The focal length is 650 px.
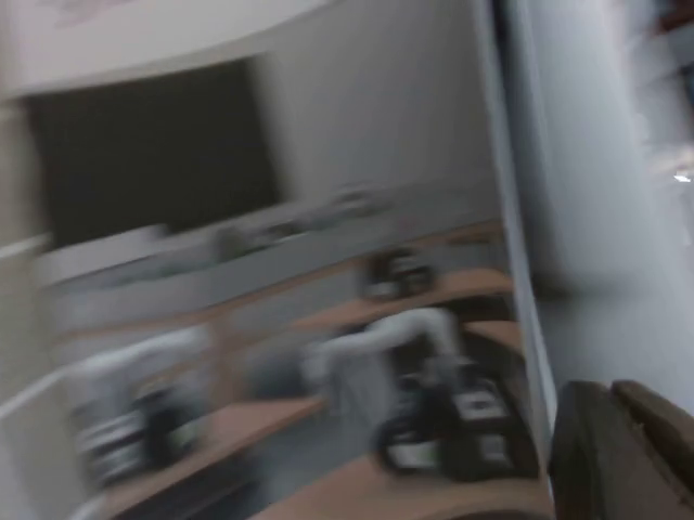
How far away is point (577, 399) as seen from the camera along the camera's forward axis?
0.340ft

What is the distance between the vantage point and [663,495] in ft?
0.25

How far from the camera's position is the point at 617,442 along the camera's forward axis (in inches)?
3.49
